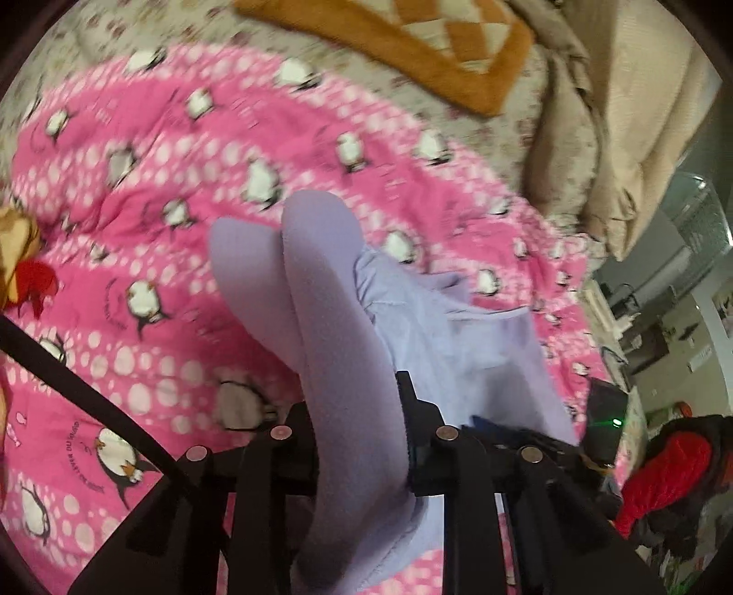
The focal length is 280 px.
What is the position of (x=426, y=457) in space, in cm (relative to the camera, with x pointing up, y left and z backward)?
(-4.4, -1.7, -7.3)

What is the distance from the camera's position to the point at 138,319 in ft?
0.588

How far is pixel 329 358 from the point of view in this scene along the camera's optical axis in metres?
0.090

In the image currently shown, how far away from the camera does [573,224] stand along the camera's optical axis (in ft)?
1.783

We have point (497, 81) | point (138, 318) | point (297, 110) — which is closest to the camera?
point (138, 318)

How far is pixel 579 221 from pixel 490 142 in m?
0.386

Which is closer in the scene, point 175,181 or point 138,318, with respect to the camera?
point 138,318

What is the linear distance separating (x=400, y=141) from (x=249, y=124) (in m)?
0.176

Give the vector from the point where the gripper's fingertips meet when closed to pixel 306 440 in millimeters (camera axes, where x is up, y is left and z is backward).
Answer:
(-7, 18, 51)

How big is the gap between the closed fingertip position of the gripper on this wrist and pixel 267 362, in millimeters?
128

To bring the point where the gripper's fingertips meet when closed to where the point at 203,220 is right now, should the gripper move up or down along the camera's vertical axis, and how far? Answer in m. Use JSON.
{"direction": "up", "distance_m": 0.123}

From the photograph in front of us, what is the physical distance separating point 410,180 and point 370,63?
16.6 cm

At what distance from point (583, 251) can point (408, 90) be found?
541 mm

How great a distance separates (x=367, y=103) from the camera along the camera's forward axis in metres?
0.264

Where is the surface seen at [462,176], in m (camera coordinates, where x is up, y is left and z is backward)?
(0.170, -0.125, -0.325)

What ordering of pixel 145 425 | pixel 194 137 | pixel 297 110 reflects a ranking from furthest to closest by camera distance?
pixel 297 110
pixel 194 137
pixel 145 425

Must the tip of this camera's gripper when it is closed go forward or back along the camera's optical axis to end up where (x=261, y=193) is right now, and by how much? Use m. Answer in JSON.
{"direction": "forward", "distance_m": 0.122}

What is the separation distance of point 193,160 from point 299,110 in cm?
12.1

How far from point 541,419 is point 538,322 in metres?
0.335

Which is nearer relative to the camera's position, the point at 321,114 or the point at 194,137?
the point at 194,137

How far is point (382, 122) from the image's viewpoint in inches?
11.03

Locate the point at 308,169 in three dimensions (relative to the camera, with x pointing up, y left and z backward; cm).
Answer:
(14.7, 6.2, -27.2)

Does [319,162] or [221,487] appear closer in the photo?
[221,487]

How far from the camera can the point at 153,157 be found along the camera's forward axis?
187 millimetres

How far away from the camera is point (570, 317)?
1.812ft

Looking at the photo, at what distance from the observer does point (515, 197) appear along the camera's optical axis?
0.405 meters

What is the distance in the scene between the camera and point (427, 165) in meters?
0.316
